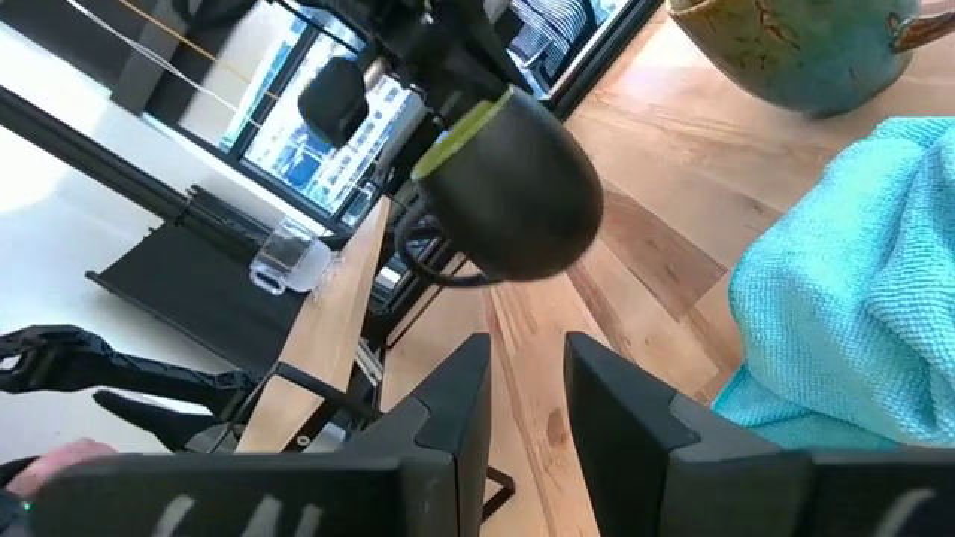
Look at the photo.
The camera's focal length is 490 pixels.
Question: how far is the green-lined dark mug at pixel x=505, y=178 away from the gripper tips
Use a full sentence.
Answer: The gap between the jaw tips and the green-lined dark mug at pixel x=505, y=178 is about 18.5 cm.

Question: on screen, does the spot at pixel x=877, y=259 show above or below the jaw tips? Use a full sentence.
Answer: In the image, the spot at pixel x=877, y=259 is above the jaw tips.

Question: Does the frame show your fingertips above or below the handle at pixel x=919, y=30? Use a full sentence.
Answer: In the frame, the fingertips are below the handle at pixel x=919, y=30.

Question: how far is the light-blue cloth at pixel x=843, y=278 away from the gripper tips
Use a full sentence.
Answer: The gap between the jaw tips and the light-blue cloth is about 13.7 cm.

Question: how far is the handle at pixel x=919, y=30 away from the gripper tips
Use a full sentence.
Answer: The gap between the jaw tips and the handle at pixel x=919, y=30 is about 26.9 cm.

